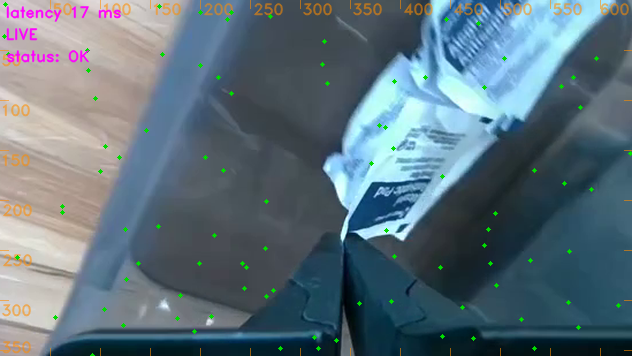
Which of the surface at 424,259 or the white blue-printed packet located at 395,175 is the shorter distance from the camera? white blue-printed packet located at 395,175
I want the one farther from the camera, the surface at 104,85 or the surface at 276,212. surface at 276,212
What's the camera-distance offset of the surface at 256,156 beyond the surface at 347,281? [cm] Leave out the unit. 4.7
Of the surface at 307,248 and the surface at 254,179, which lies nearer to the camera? surface at 254,179
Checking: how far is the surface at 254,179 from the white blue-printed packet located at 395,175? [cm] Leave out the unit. 5.1
